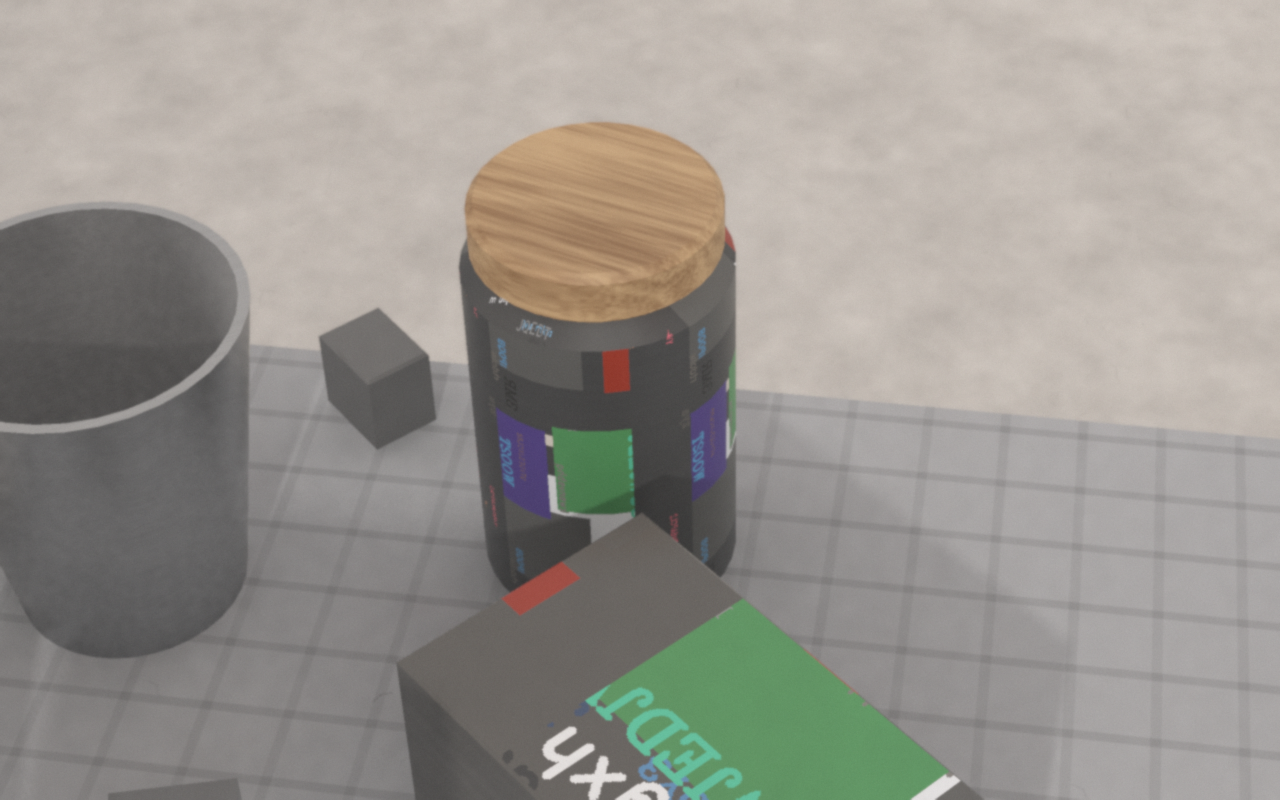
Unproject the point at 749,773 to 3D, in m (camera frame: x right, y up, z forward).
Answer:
(0.023, -0.079, 0.523)

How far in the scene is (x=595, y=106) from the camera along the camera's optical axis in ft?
6.233

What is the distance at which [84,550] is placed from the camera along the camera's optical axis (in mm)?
615

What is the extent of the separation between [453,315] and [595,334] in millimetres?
1148

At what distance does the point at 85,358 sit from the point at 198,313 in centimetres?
3.9

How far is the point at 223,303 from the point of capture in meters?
0.636

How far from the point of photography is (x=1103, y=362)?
1.670 meters

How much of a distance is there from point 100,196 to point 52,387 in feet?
3.942

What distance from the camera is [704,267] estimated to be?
0.587 meters

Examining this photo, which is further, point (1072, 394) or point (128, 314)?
point (1072, 394)

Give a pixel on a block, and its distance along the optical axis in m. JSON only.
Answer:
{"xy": [378, 378], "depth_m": 0.692}

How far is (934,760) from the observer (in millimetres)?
524

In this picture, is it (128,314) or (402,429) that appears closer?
(128,314)

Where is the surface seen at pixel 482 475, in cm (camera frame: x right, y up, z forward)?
(-4.1, -2.0, 64.2)

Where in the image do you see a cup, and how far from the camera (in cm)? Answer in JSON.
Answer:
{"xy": [144, 477], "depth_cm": 60.0}

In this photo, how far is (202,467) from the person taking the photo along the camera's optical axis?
24.17 inches

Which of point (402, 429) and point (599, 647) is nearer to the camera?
point (599, 647)

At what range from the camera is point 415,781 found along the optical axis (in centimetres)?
57.6

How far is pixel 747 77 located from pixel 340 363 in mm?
1256
